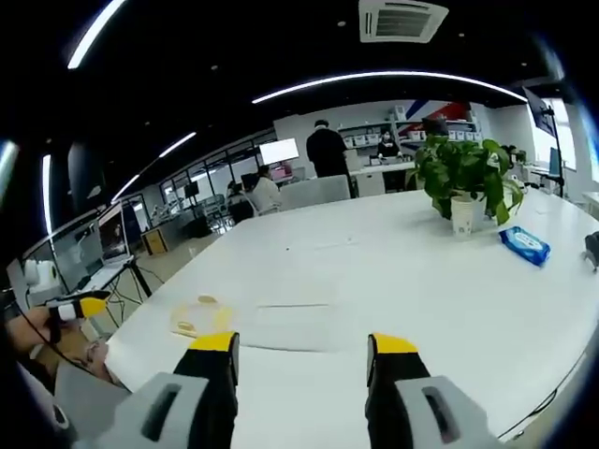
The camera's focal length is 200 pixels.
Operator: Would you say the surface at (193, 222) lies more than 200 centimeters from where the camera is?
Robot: yes
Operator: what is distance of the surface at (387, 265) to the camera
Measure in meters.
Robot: about 0.431 meters
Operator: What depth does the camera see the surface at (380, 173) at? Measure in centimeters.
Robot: about 246.0 centimeters
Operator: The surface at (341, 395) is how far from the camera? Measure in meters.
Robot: about 0.185 meters
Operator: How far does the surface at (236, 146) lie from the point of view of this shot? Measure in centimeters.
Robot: about 421.5 centimeters
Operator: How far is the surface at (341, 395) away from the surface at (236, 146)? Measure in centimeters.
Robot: about 498.0 centimeters
